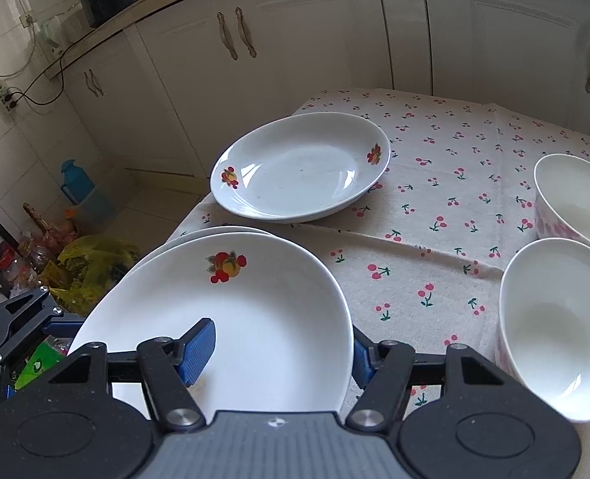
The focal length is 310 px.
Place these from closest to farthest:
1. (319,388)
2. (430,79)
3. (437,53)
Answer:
(319,388) → (437,53) → (430,79)

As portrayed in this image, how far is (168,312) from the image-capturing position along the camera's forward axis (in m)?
0.182

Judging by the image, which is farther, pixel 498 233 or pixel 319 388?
pixel 498 233

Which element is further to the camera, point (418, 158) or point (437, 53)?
point (437, 53)

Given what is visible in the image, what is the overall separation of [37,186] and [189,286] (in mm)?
1608

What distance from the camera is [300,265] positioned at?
0.502 feet

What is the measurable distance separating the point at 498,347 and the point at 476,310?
0.052 meters

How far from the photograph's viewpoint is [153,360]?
0.251 ft

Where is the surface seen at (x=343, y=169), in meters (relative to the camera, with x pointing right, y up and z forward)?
(0.050, 0.072, 0.315)

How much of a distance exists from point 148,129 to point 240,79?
0.576 meters

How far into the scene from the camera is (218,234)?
7.29 inches

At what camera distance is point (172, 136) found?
109.7 cm

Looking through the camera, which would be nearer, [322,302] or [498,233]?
[322,302]

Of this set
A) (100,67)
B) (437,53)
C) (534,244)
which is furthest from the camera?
(100,67)

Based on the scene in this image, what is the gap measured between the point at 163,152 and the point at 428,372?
1.328 meters

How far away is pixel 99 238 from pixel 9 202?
70.1cm

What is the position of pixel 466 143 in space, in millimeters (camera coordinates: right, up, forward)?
(196, 111, 306)

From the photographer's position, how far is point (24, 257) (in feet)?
3.074

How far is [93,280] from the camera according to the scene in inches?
37.07

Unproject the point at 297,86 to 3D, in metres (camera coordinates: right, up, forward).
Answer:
(0.011, 0.377, 0.708)

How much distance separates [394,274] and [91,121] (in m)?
1.656

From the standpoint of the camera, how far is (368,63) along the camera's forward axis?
1.901ft

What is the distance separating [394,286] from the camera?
214 millimetres
